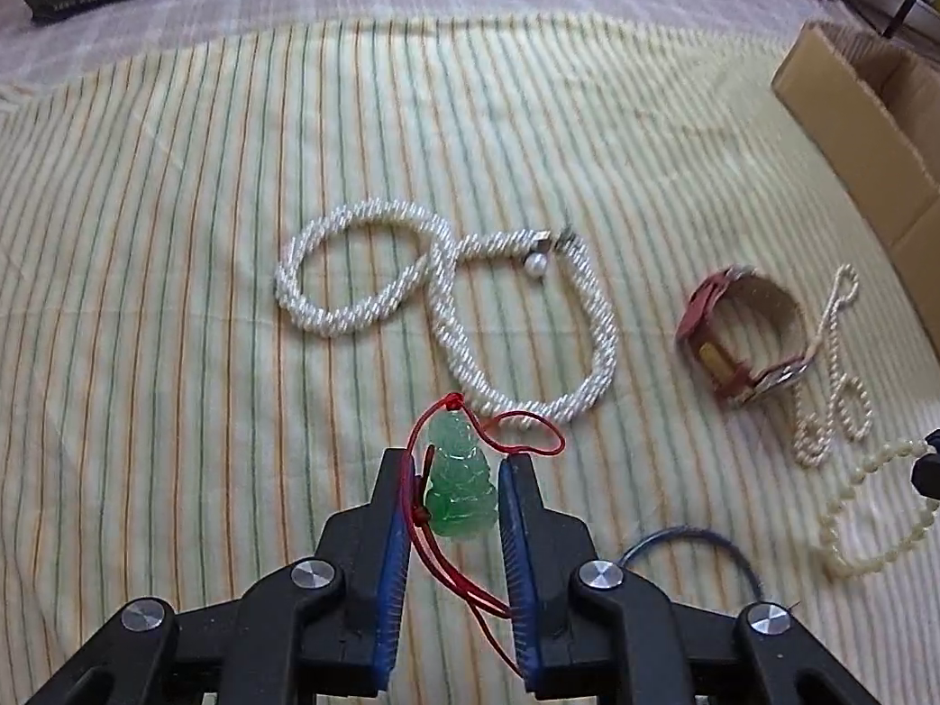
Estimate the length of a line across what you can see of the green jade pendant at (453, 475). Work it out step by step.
Real size ≈ 1.4 cm
Endpoints: (429, 475), (490, 475)
Size in pixels = 490 - 429 = 61 px
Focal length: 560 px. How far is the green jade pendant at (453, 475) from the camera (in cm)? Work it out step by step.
Distance from the camera = focal length × real size / size in pixels = 560 × 1.4 / 61 = 12.9 cm
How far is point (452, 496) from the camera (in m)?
0.119
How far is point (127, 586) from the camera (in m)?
0.141
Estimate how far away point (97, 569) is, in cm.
14.1
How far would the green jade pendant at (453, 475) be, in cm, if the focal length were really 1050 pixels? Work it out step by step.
Distance from the camera = focal length × real size / size in pixels = 1050 × 1.4 / 61 = 24.1 cm
